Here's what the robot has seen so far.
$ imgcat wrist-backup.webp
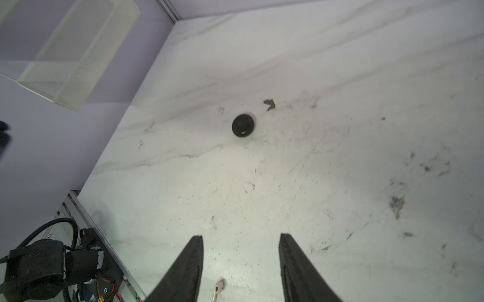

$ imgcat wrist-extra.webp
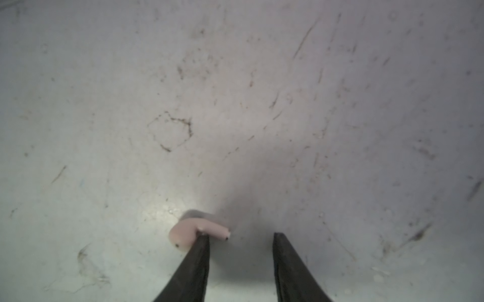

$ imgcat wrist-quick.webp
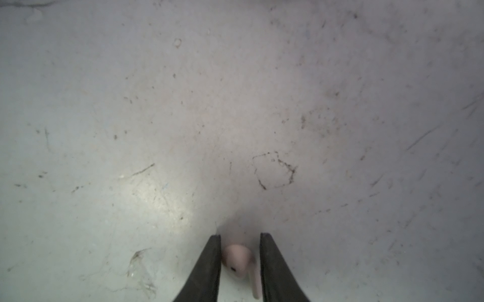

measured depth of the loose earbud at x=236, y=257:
95 millimetres
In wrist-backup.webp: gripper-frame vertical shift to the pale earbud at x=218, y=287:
Down by 229 millimetres
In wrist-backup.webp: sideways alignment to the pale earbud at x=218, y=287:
Left by 34 millimetres
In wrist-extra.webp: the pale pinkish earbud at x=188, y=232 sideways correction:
Left by 29 millimetres
